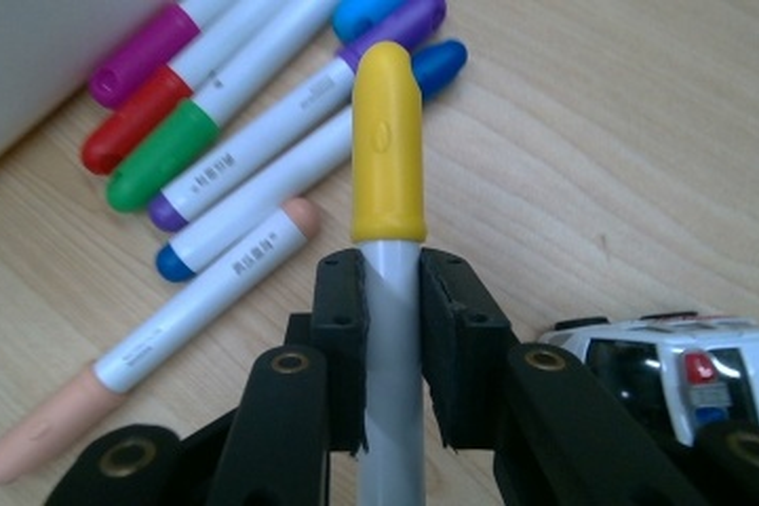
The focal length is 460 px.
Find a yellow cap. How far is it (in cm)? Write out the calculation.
Pixel: (388, 135)
Endpoints: (355, 142), (420, 142)
Span in the image = 420 - 355 = 65 px
Real span ~ 1.4 cm
Distance from the camera = focal length * real span / span in the image = 460 * 1.4 / 65 = 9.9 cm
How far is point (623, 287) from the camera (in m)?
0.159
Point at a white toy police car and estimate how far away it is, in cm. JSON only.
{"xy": [673, 357], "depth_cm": 11.6}
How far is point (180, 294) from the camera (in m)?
0.150
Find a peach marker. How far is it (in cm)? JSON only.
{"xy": [146, 348], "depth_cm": 14.5}
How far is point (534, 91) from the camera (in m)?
0.176
